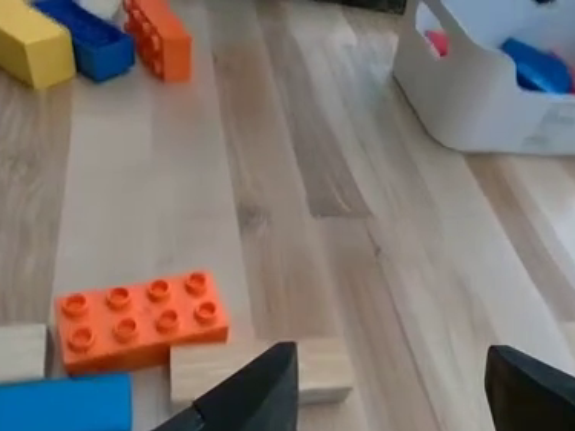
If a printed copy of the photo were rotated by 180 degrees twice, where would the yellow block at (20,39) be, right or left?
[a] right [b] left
[b]
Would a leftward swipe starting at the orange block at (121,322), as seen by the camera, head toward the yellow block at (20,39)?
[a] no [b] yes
[b]
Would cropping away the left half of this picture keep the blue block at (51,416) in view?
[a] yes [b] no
[b]
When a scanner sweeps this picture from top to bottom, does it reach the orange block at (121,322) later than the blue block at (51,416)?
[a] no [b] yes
[a]
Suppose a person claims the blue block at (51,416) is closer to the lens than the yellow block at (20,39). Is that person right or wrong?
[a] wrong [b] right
[b]
